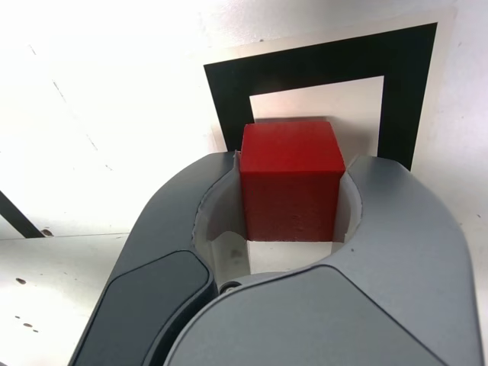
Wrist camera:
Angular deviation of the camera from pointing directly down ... 40°
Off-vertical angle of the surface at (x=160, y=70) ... 90°
